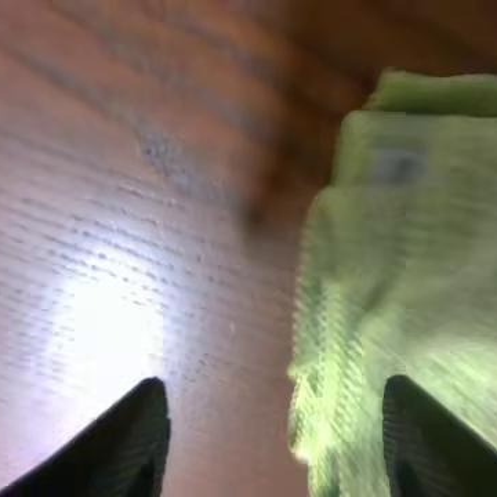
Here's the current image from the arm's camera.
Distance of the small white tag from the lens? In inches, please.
4.4
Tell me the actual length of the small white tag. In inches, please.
0.5
